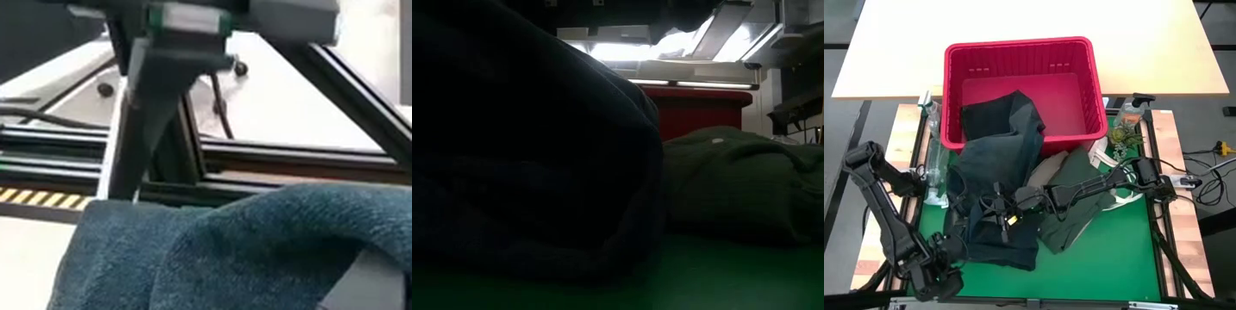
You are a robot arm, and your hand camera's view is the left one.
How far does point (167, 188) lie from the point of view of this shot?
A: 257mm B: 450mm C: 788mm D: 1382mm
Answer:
B
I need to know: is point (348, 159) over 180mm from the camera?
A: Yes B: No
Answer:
A
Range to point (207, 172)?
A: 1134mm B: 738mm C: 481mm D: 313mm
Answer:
C
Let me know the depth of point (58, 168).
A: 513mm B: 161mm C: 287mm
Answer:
A
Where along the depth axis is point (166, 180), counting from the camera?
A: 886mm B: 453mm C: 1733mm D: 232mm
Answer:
B
